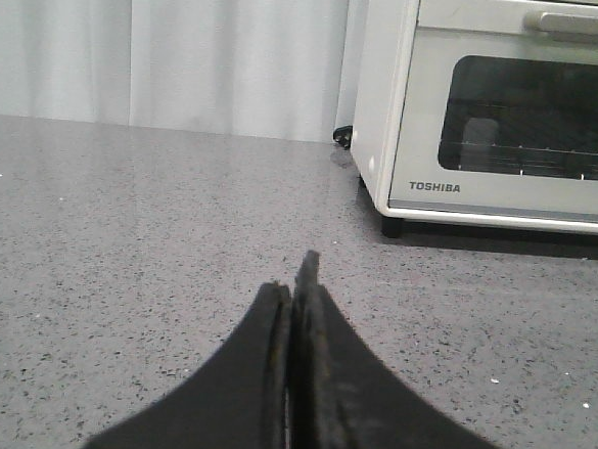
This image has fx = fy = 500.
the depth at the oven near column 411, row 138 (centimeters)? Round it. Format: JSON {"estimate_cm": 39}
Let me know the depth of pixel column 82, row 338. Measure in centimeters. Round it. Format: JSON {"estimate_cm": 27}
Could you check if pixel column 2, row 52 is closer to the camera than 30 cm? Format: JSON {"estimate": false}
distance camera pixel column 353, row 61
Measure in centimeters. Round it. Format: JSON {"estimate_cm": 74}
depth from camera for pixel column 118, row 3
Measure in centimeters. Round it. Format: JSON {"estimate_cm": 70}
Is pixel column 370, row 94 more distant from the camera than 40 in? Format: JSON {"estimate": false}
